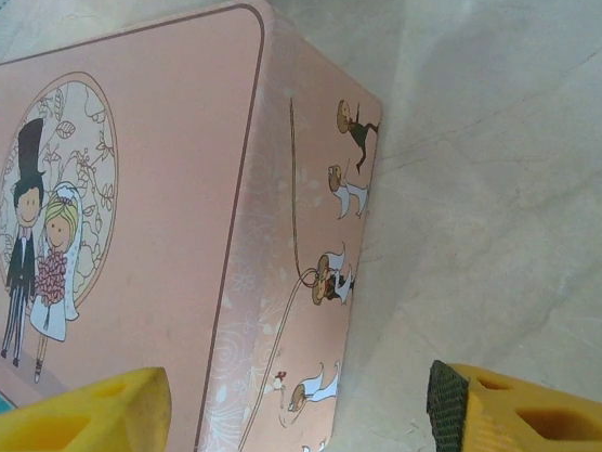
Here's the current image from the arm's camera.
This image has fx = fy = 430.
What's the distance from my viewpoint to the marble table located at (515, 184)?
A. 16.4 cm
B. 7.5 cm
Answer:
A.
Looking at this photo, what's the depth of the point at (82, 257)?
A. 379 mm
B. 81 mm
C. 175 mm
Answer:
C.
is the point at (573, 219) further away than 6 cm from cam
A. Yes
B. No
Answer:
A.
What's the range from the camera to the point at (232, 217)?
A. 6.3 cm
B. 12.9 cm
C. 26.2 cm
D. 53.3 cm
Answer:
B.
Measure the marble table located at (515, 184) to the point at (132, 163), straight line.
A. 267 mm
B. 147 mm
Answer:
B.
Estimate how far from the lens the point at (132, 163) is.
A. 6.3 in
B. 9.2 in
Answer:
A.
